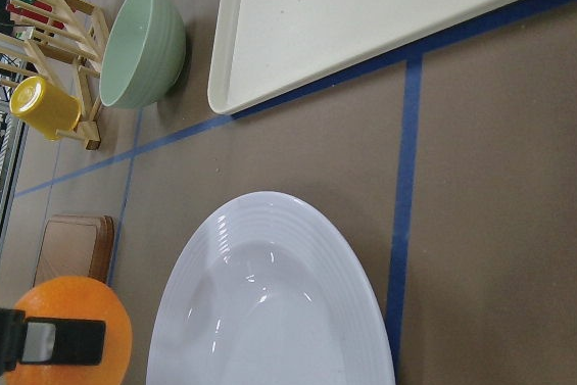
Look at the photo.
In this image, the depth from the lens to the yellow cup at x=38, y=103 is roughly 646mm.
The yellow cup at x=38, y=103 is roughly 65mm across.
